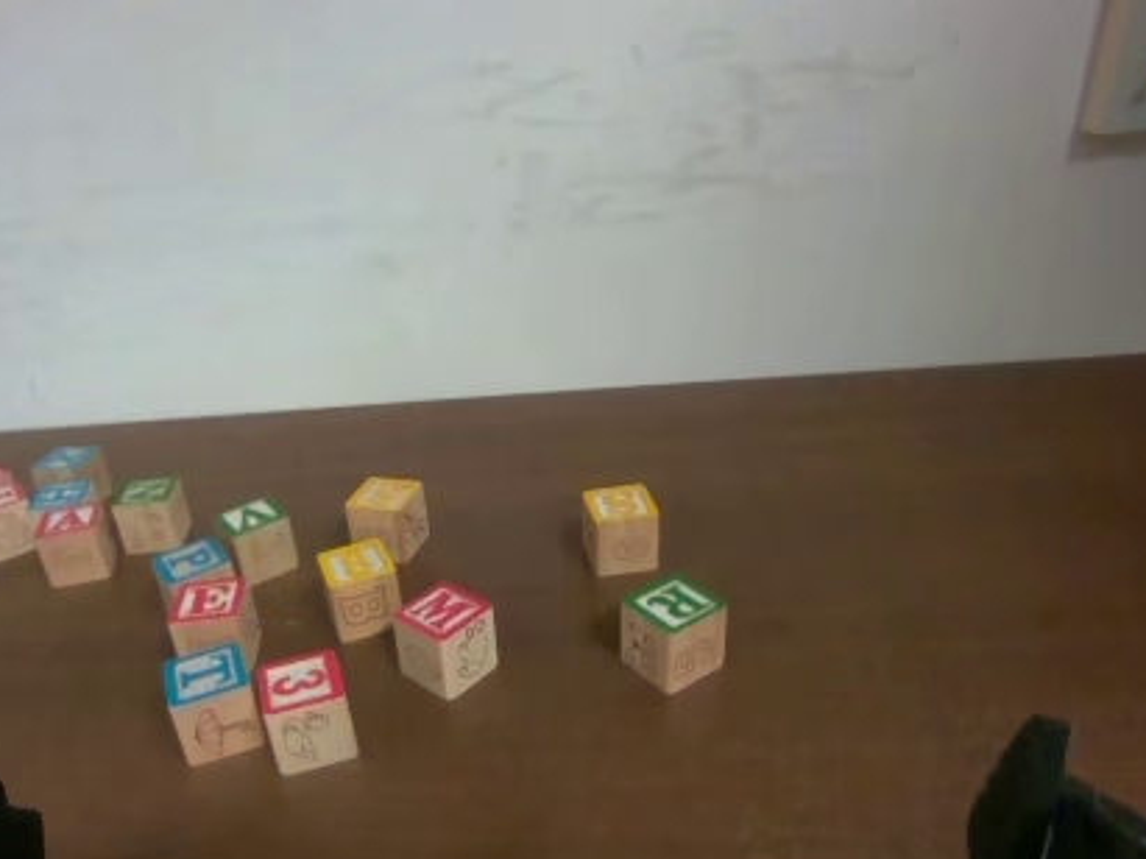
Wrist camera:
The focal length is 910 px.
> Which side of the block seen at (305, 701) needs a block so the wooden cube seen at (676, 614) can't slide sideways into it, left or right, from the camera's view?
right
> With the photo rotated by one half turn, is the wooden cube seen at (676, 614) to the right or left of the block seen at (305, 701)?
left
